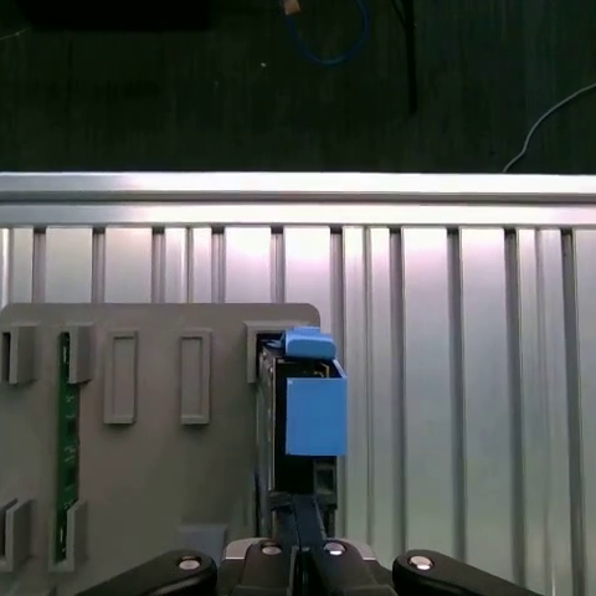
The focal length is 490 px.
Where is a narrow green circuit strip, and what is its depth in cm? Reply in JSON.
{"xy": [68, 391], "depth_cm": 29.7}
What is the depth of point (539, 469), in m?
0.325
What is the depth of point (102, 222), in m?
0.326
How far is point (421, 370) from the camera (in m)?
0.327
